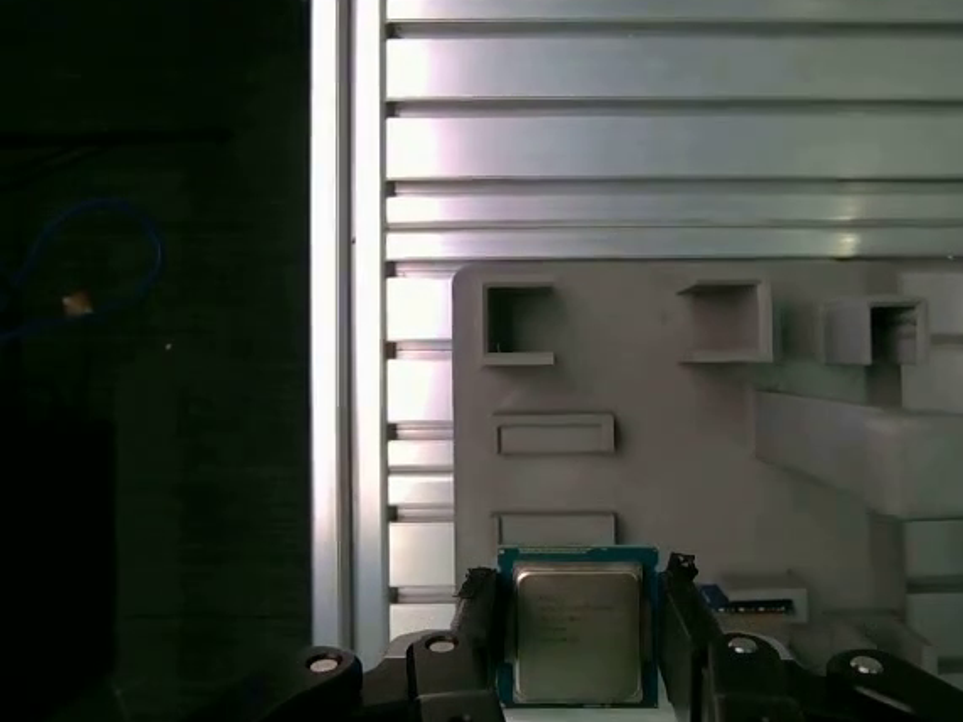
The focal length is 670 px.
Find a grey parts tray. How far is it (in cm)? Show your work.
Location: (609, 377)
Opposite edges: (718, 262), (718, 576)
Span in the image = 576 - 262 = 314 px
Real span ≈ 15.2 cm
Distance from the camera = focal length × real span / span in the image = 670 × 15.2 / 314 = 32.4 cm
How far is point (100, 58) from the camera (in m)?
1.185
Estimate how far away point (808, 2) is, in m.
0.336
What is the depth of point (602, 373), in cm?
32.3
